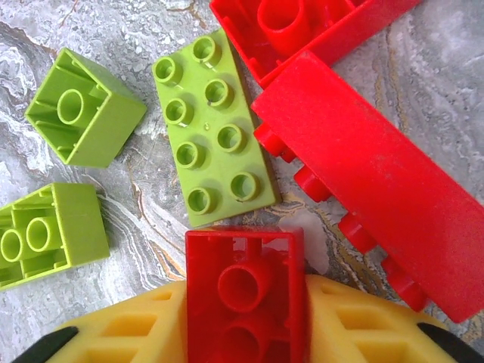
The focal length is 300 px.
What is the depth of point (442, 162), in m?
0.09
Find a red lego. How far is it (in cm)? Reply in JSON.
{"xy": [246, 283], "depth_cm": 8.6}
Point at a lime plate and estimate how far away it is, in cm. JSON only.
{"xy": [215, 125], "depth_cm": 10.0}
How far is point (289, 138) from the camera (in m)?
0.07
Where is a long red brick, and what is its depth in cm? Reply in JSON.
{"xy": [378, 190], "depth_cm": 6.2}
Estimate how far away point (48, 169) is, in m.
0.14
